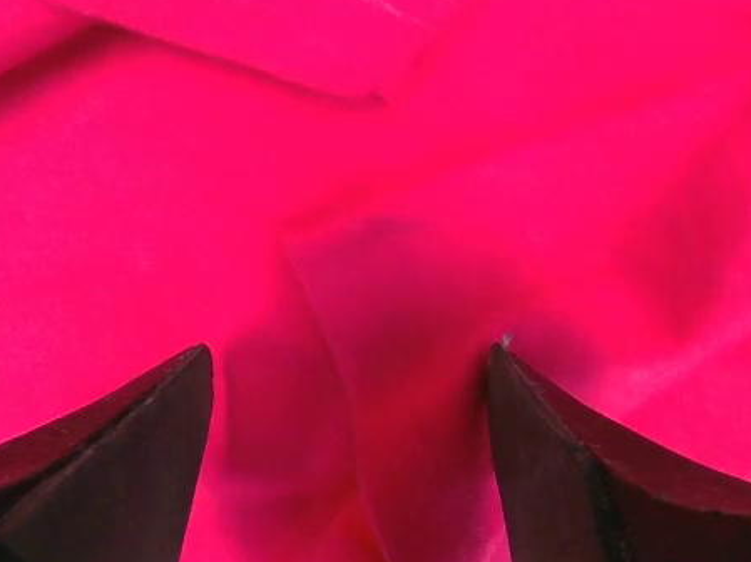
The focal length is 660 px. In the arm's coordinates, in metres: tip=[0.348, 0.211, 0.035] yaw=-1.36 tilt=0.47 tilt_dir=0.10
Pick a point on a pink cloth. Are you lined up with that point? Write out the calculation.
Pink cloth: pixel (340, 134)
Spot straight below the gripper: (345, 345)
Offset right in the image ≈ -0.001 m
Offset up in the image ≈ 0.048 m
Image right, in the arm's axes = (cos(yaw), sin(yaw)) = (cos(-1.36), sin(-1.36)) = (0.209, -0.978)
Image up, in the arm's axes = (-sin(yaw), cos(yaw)) = (0.978, 0.209)
Move = offset right × image right + offset up × image up = -0.001 × (0.209, -0.978) + 0.048 × (0.978, 0.209) = (0.047, 0.011) m
Target = tip + move = (0.348, 0.211) + (0.047, 0.011) = (0.395, 0.222) m
Distance to move = √(0.047² + 0.011²) = 0.048 m
Lined up (within 0.02 m)? 0.048 ≥ 0.02, so no
